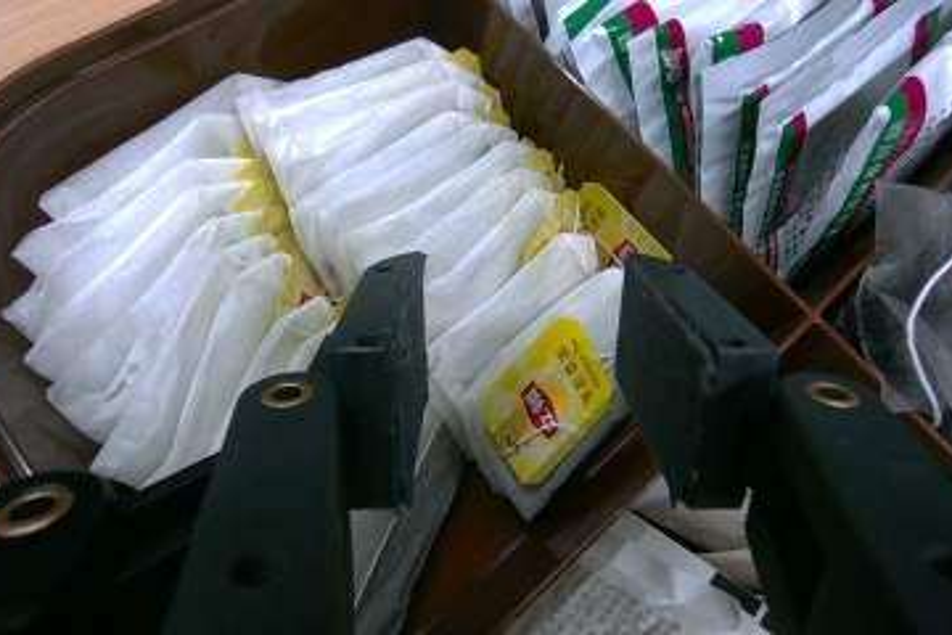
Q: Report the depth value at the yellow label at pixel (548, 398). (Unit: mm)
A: 124 mm
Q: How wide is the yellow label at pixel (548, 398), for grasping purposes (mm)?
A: 30 mm
